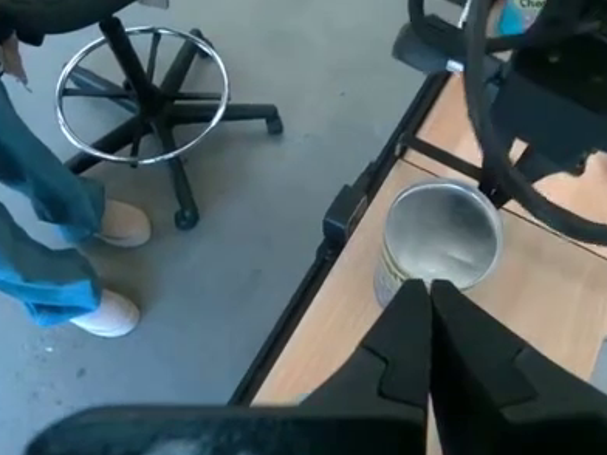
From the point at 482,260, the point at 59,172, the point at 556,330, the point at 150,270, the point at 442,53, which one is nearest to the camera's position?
the point at 442,53

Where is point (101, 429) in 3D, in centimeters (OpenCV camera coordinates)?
(-1.3, 1.4, 3.6)

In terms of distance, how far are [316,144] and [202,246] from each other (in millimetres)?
427

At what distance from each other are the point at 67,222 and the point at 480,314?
1.224m

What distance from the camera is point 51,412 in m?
1.174

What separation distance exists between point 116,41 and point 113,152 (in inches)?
11.78

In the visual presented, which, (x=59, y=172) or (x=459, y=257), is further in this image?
(x=59, y=172)

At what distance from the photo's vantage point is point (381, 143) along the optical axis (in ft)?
4.702

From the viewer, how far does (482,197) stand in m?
0.285

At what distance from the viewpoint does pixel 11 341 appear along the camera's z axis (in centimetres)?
124.5

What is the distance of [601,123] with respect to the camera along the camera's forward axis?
0.216m

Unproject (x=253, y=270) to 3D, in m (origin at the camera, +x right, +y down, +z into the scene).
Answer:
(-0.120, 0.106, 1.290)

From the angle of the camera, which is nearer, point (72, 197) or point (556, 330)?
point (556, 330)

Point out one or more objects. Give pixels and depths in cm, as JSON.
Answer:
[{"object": "stool", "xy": [143, 95], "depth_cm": 134.3}]

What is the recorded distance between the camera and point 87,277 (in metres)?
1.111

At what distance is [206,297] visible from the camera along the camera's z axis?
1267 millimetres

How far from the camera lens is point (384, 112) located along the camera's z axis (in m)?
1.482

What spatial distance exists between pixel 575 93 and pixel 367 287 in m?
0.195
